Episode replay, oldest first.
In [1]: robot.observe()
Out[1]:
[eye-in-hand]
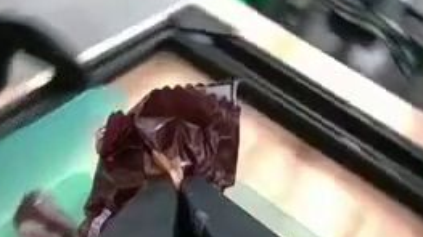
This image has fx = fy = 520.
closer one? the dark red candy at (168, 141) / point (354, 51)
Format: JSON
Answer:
{"value": "dark red candy at (168, 141)"}
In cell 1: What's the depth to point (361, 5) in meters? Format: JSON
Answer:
{"value_m": 2.520}
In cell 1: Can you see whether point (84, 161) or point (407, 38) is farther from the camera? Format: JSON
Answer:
{"value": "point (407, 38)"}
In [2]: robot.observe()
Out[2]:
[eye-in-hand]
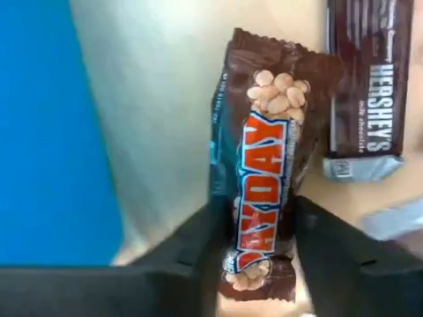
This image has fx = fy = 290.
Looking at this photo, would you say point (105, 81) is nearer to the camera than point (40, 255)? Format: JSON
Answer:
{"value": false}
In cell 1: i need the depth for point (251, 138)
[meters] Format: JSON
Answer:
{"value_m": 0.459}
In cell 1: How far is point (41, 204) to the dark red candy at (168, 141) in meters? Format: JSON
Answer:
{"value_m": 0.192}
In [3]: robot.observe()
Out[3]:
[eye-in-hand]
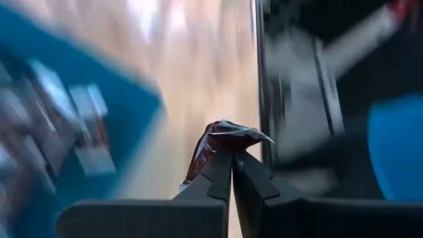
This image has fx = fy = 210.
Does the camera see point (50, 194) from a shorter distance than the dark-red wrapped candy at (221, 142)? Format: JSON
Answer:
{"value": false}
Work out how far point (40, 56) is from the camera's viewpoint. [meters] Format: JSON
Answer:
{"value_m": 0.228}
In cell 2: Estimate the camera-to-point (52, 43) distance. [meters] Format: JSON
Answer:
{"value_m": 0.100}
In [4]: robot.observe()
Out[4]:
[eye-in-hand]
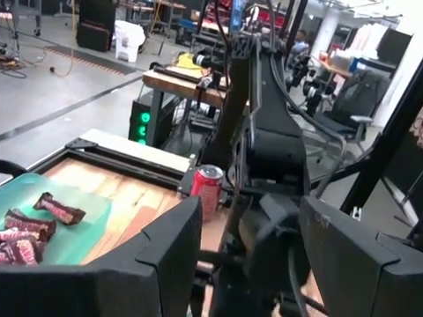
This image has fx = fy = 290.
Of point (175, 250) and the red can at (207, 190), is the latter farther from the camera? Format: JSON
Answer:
{"value": true}
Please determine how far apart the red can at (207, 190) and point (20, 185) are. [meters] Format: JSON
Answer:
{"value_m": 0.363}
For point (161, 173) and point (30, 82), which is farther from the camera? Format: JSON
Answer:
{"value": "point (30, 82)"}
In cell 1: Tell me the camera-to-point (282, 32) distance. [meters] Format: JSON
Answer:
{"value_m": 0.634}
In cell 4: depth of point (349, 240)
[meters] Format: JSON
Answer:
{"value_m": 0.069}
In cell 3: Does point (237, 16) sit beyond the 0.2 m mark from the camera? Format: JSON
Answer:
{"value": true}
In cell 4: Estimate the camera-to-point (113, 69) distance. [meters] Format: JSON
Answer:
{"value_m": 4.681}
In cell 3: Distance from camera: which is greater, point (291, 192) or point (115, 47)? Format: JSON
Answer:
{"value": "point (115, 47)"}
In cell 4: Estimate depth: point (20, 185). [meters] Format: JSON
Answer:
{"value_m": 0.566}
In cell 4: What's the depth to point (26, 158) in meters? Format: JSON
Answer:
{"value_m": 2.162}
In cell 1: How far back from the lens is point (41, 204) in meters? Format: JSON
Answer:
{"value_m": 0.280}
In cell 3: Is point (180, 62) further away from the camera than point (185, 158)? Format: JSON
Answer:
{"value": true}
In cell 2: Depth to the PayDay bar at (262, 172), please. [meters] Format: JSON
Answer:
{"value_m": 0.084}
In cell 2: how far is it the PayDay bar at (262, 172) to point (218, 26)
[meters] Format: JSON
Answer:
{"value_m": 0.059}
